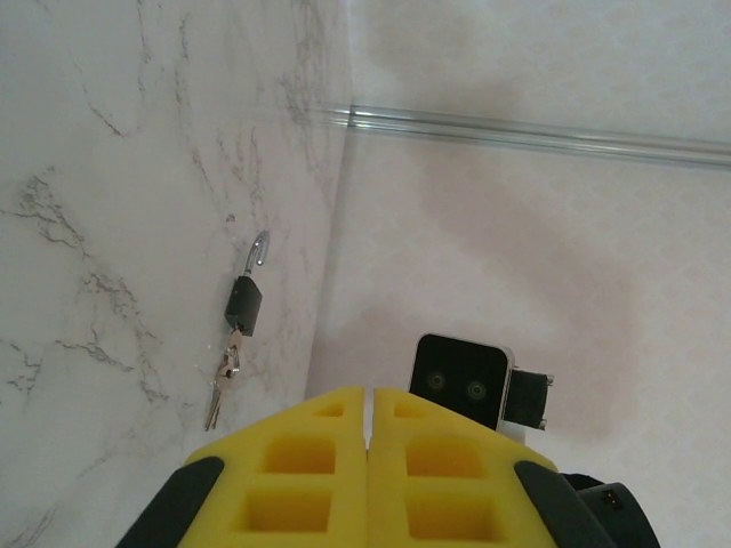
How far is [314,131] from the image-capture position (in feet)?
1.570

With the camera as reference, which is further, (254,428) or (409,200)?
(409,200)

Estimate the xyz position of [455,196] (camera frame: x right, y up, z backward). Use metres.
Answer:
(0.158, 0.130, -0.775)

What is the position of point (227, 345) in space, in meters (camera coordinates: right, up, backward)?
(-0.084, -0.045, -0.274)

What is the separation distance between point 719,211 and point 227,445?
0.942m

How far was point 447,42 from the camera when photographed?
620 mm

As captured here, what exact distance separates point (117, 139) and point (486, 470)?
0.150 m

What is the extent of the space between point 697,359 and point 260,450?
0.841 metres

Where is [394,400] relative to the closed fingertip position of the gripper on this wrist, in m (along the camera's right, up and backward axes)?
(0.005, 0.006, 0.012)

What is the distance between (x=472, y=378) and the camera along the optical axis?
0.650ft

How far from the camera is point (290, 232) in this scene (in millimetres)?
424

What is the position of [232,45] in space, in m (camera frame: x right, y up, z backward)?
(-0.069, 0.119, -0.232)

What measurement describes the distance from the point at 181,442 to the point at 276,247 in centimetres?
18.8

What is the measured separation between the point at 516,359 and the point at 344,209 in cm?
37.5

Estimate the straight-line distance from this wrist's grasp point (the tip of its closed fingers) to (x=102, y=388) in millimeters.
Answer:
112

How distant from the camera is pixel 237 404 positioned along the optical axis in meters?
0.318

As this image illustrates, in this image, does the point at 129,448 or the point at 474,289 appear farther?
the point at 474,289

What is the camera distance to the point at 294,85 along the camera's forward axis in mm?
367

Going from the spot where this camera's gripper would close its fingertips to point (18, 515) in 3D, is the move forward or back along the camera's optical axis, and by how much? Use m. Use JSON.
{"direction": "forward", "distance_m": 0.030}

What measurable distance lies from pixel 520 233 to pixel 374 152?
0.291 meters

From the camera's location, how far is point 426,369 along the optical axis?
204mm

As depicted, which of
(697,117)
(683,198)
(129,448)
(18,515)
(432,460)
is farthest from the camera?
(683,198)

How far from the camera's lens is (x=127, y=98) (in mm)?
150

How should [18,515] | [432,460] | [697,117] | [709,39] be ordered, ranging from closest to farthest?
1. [432,460]
2. [18,515]
3. [709,39]
4. [697,117]

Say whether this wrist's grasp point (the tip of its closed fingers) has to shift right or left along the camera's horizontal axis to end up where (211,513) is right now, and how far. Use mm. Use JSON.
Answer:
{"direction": "left", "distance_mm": 19}

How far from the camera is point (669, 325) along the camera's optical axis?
0.713 m
